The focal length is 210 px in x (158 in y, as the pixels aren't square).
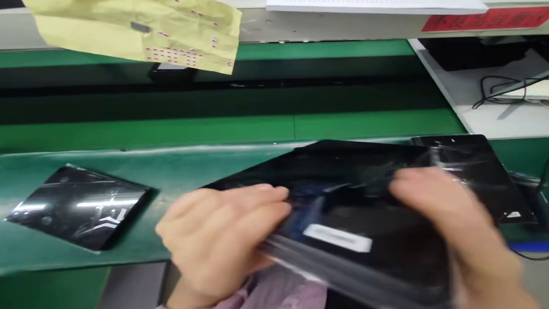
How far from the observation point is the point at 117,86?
0.835 m

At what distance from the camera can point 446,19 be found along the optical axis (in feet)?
0.565

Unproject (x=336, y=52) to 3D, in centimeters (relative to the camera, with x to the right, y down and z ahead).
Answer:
(23.3, -51.1, 68.2)

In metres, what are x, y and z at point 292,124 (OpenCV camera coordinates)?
(0.060, -0.133, 0.670)

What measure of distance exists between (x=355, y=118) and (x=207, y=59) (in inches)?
21.42

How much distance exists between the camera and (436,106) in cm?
66.1

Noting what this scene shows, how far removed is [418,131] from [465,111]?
0.659 ft

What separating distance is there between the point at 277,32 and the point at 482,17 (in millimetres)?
232

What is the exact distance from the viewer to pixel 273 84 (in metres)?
0.714

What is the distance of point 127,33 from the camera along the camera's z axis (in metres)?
0.218

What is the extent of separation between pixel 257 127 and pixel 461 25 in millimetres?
582

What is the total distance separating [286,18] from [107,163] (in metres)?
0.701

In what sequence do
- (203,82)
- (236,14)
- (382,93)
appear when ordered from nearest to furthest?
(236,14)
(382,93)
(203,82)

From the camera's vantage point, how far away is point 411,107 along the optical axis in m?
0.675

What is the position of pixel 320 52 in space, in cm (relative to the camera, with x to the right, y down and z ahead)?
(16.9, -50.0, 67.9)

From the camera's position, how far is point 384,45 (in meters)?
0.707

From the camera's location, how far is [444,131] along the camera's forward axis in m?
0.566

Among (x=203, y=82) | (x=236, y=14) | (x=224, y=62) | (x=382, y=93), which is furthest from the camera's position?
(x=203, y=82)

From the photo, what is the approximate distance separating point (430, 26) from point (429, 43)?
73.8 cm

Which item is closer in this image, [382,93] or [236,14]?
[236,14]

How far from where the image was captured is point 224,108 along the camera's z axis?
0.773 metres
